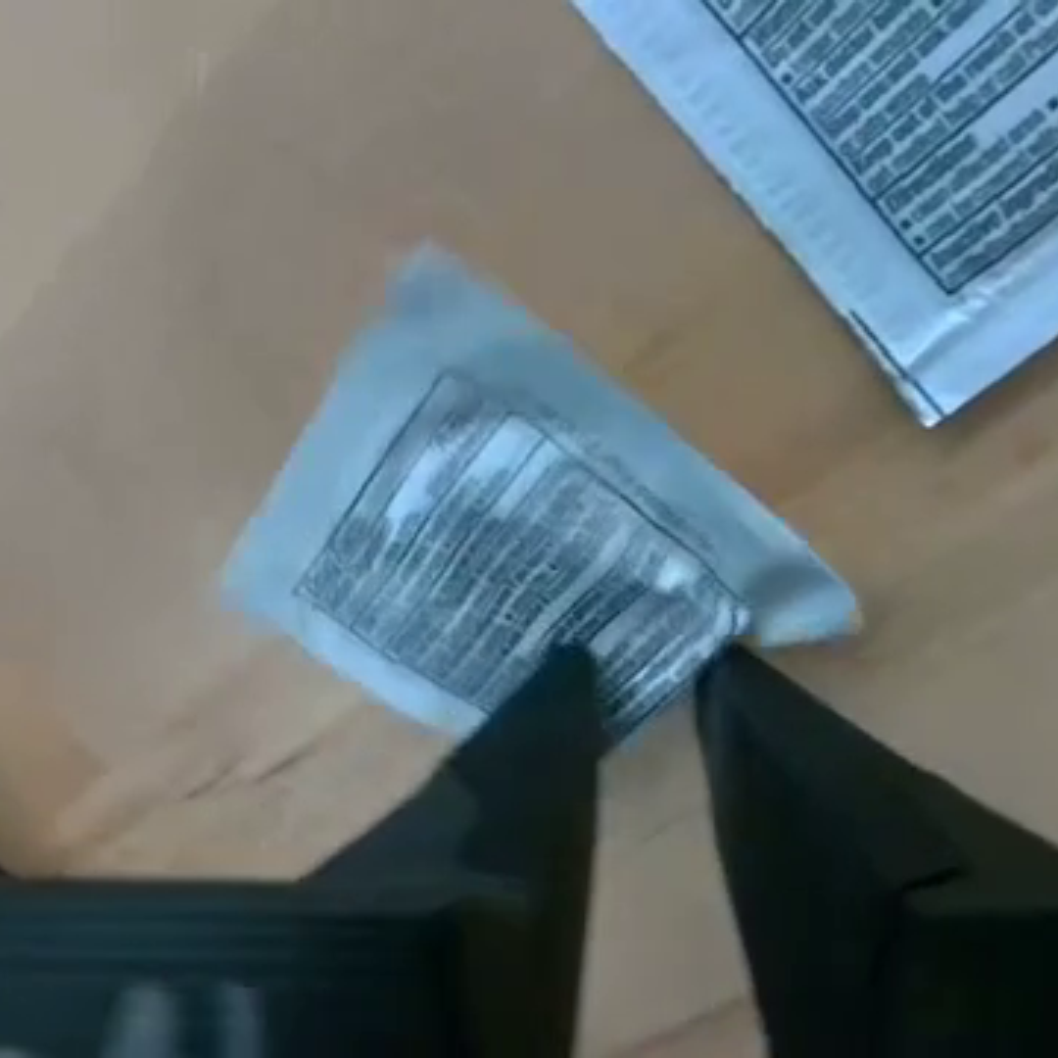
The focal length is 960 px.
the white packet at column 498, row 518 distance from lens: 9 cm
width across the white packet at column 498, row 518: 4 cm
